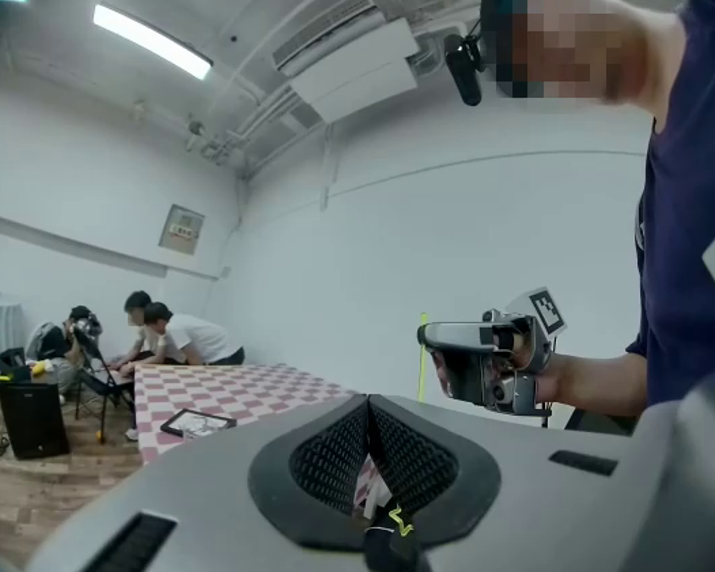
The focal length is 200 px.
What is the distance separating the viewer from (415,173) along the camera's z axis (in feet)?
4.021

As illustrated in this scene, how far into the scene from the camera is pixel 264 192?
2.335m

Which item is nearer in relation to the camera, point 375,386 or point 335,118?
point 375,386

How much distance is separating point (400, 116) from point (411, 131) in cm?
27.3

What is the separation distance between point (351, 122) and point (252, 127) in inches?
44.05

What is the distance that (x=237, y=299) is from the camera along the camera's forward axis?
2.104 meters

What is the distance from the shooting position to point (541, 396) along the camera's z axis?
0.170 m

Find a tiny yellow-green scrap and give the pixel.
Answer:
(398, 519)

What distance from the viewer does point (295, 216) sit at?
5.929 ft

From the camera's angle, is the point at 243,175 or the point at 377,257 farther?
the point at 243,175

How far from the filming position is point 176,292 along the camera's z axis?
210.0 centimetres

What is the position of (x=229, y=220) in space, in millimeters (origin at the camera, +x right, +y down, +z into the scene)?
(-1813, -928, 2584)

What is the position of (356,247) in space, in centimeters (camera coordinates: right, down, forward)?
(-0.5, -25.2, 134.1)

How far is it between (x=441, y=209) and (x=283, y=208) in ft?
5.107

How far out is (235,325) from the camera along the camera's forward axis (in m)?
2.014

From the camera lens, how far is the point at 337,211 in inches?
59.80

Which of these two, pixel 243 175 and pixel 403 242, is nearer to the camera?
pixel 403 242

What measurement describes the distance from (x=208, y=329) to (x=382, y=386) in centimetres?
132.7
